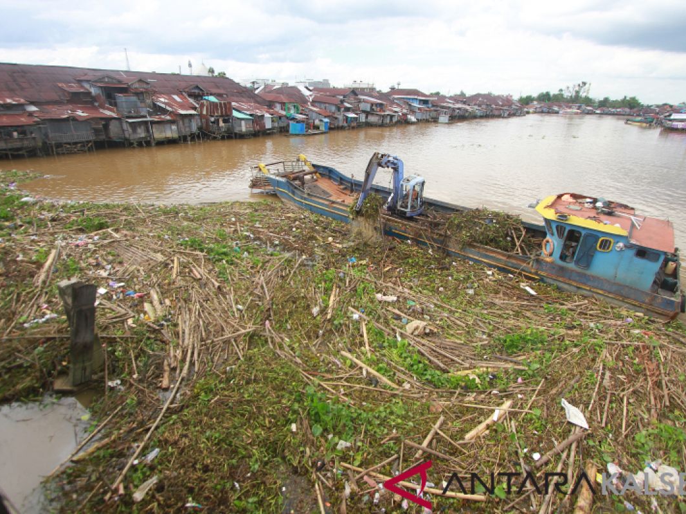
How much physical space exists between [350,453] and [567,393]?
3713 mm

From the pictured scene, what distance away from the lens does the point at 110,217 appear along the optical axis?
12315 millimetres

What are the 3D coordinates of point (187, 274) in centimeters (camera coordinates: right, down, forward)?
(-386, 42, 863)

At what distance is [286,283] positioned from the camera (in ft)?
28.4

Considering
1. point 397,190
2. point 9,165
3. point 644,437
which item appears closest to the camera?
point 644,437

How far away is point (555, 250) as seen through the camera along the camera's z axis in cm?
943

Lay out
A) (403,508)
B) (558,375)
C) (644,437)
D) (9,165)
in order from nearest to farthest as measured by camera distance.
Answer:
(403,508), (644,437), (558,375), (9,165)

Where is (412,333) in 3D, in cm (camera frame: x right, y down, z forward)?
(143, 157, 721)

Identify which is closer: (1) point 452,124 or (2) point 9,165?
(2) point 9,165

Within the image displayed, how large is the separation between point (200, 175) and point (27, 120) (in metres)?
13.3

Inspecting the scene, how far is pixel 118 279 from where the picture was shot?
8131 mm

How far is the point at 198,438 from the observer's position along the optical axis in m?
4.84

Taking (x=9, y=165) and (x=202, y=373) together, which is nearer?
(x=202, y=373)

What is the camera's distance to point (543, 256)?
9864 mm

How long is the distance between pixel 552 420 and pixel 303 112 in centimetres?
4999

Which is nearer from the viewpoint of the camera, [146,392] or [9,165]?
[146,392]

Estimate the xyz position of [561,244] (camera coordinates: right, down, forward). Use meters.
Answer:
(5.79, -0.34, 9.28)

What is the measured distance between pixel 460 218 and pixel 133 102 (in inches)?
1313

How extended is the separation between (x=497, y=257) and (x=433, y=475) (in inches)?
282

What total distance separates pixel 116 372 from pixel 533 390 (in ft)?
23.1

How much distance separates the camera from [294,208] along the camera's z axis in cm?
1562

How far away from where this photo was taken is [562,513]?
166 inches

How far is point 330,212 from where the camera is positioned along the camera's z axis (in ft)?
46.0
